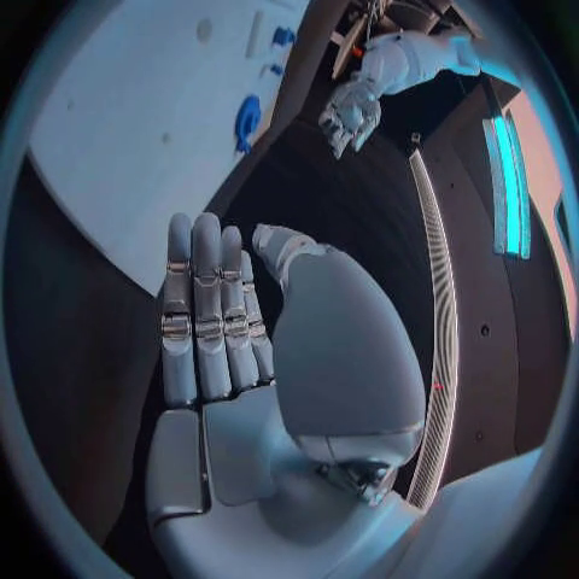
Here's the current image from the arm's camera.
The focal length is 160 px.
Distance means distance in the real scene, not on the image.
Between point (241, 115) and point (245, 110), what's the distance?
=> Roughly 8 mm in a straight line.
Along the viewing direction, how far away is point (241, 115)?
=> Its depth is about 178 mm.
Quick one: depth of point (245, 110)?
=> Somewhere near 175 mm.
